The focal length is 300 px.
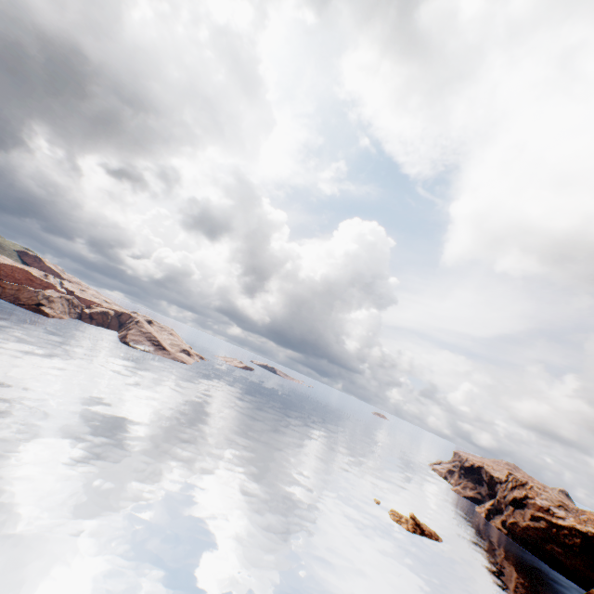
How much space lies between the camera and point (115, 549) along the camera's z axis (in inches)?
1036

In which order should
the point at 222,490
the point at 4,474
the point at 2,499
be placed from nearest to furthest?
the point at 2,499 → the point at 4,474 → the point at 222,490

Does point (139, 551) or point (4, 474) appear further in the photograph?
point (4, 474)

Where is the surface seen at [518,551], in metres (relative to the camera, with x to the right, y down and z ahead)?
(52.78, 60.74, 70.81)

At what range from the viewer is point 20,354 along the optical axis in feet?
205

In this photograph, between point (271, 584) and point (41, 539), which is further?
point (271, 584)

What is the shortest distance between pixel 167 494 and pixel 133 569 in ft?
40.0

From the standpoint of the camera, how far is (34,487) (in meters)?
29.4

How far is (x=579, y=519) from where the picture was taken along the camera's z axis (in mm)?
66875

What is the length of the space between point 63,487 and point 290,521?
29.0 metres

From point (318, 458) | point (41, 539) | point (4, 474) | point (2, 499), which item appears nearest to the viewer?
point (41, 539)

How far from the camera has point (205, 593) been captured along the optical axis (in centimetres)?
2580

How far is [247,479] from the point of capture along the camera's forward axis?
49.7 m

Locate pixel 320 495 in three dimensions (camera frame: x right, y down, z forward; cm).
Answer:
(444, 3713, 5566)

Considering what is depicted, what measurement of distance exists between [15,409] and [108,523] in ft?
82.4

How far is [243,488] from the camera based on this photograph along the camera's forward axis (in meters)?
46.2

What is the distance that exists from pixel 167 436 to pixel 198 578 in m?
29.5

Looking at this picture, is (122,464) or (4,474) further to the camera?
(122,464)

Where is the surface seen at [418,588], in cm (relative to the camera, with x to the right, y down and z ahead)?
(1608, 3876, 3944)

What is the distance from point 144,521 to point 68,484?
30.1 feet

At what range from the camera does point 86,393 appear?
56844 mm

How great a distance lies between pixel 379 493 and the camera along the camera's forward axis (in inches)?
2766

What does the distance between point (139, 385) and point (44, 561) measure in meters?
55.7
